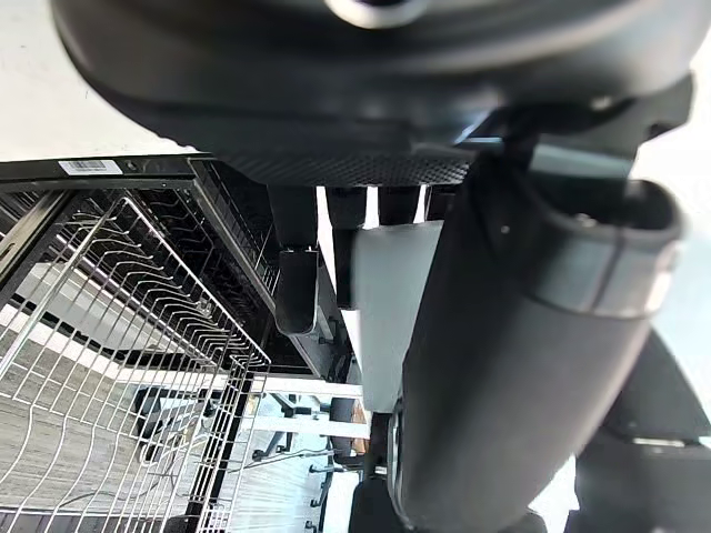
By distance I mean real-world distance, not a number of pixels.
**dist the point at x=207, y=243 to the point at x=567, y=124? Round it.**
42cm

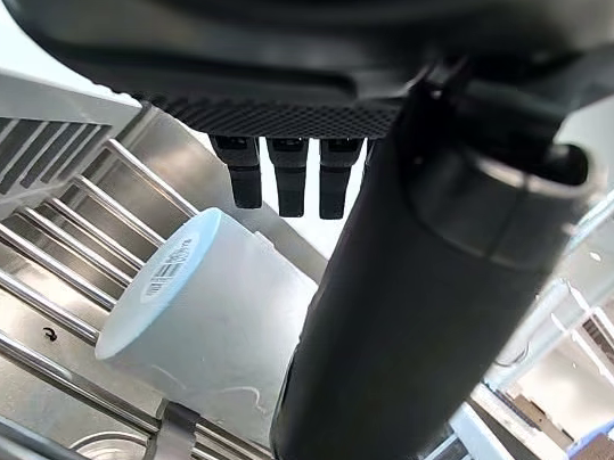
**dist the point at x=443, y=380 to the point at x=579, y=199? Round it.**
3cm

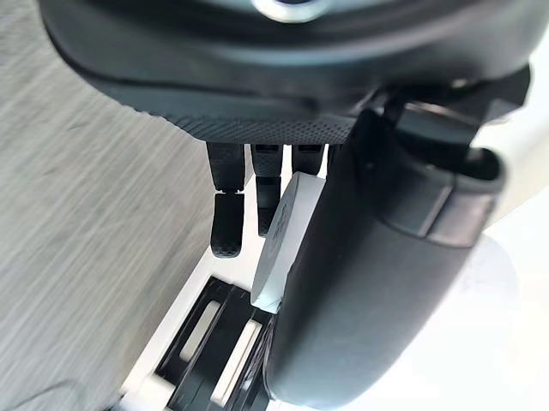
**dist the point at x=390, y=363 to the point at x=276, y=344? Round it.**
3cm

